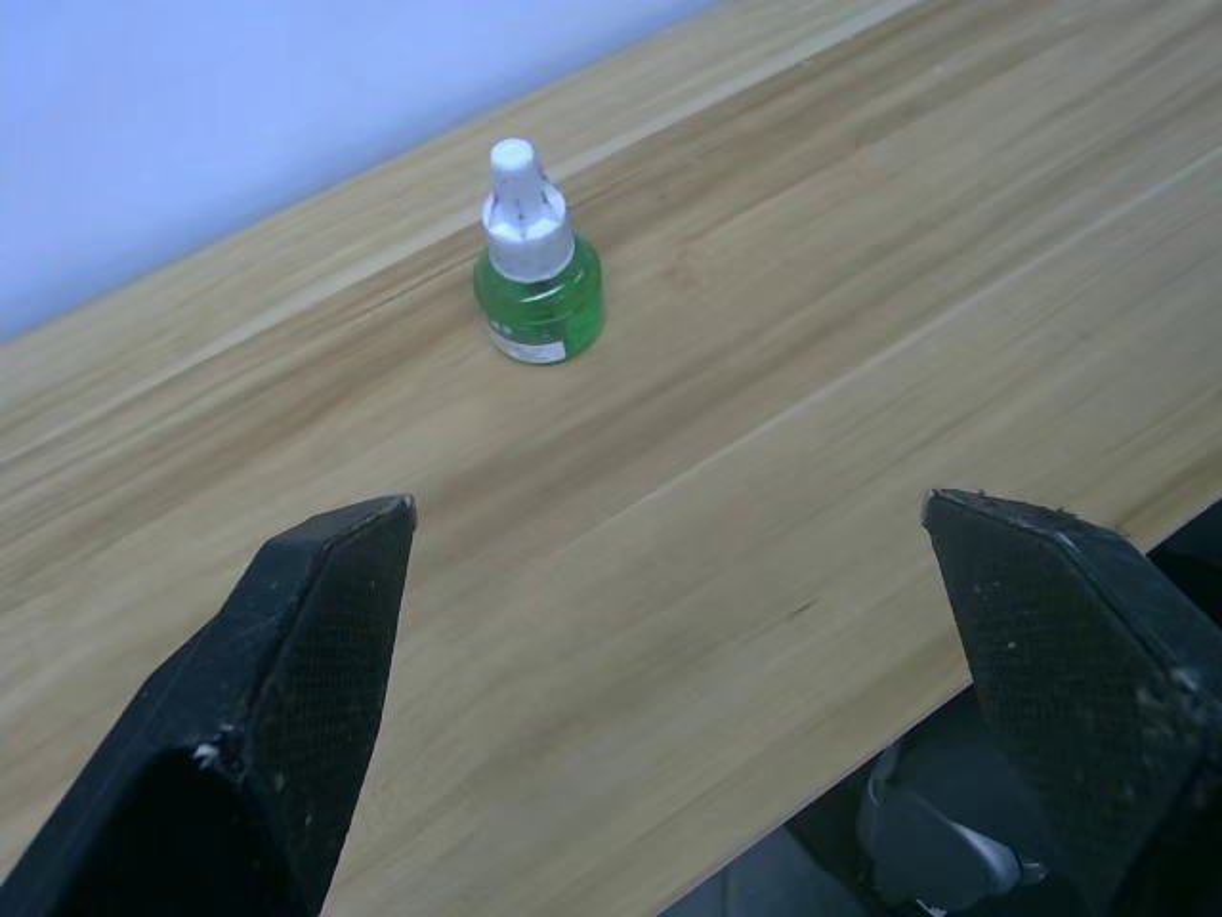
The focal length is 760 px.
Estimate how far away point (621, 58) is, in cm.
36.4
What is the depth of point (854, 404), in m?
0.274
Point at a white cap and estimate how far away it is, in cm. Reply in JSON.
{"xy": [527, 230], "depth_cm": 24.0}
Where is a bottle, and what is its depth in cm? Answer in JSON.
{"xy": [537, 272], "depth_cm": 25.4}
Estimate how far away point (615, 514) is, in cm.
26.2
